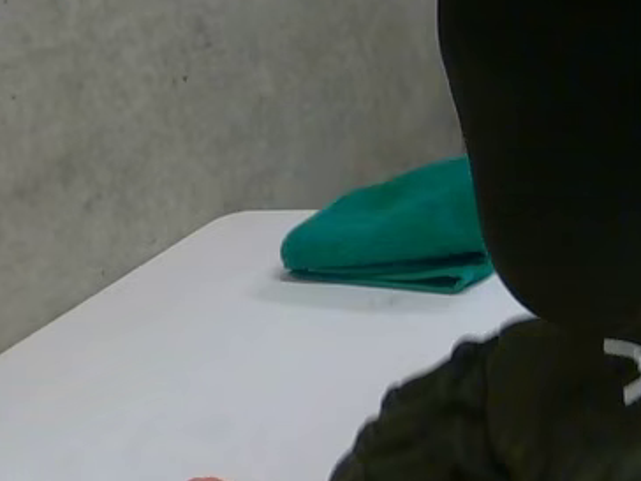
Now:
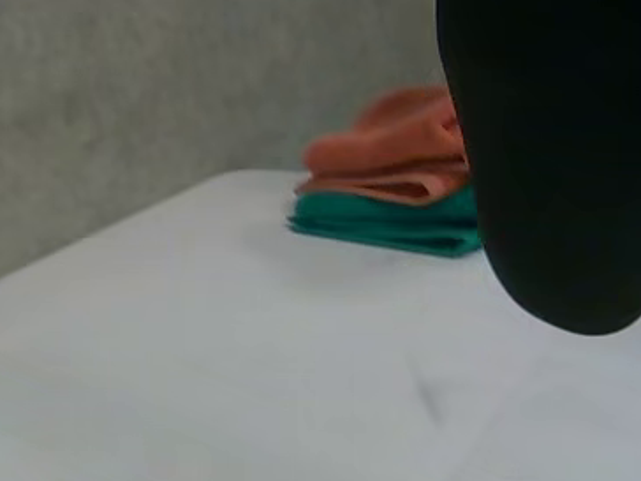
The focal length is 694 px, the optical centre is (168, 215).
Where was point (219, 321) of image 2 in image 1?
[231, 379]
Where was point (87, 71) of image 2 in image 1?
[78, 134]
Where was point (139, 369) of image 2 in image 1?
[158, 437]
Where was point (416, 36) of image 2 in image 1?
[395, 57]
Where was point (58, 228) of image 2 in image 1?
[64, 289]
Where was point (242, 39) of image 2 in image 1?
[226, 83]
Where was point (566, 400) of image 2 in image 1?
hidden
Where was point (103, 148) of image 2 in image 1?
[100, 207]
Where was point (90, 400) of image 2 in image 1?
[114, 475]
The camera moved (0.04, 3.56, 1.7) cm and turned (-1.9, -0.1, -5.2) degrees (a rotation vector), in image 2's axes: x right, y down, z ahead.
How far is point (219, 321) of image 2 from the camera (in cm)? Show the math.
Match in image 1: (231, 379)
Lens distortion: small
Without the rotation = (231, 379) rotated by (1.9, 0.1, 5.2) degrees = (218, 360)
Parallax in y = 360 − 321 = 39 px
Pixels from centre = 360 − 215 = 145 px
Depth = (focal length × move down − pixels from centre × move ahead) ÷ parallax = (694 × 3.56 − 145 × 1.7) ÷ 39 = (2470.64 − 246.5) ÷ 39 = 2224.14 ÷ 39 = 57.0 cm
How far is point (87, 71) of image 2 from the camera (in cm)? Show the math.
Match in image 1: (78, 134)
Lens distortion: small
Without the rotation = (78, 134) rotated by (1.9, 0.1, 5.2) degrees = (88, 103)
Parallax in y = 103 − 71 = 32 px
Pixels from centre = 103 − 215 = -112 px
Depth = (focal length × move down − pixels from centre × move ahead) ÷ parallax = (694 × 3.56 − (-112) × 1.7) ÷ 32 = (2470.64 − (-190.4)) ÷ 32 = 2661.04 ÷ 32 = 83.2 cm
